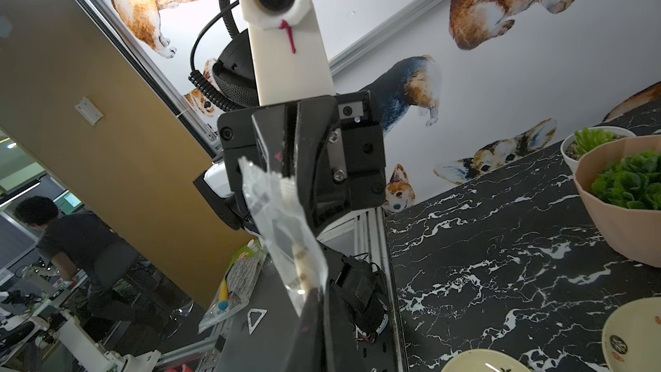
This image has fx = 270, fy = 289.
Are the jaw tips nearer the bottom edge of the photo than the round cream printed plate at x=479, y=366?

no

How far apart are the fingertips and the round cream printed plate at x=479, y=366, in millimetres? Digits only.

432

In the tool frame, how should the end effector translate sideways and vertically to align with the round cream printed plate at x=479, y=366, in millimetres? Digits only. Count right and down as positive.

220, 340

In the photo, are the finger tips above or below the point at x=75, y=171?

below

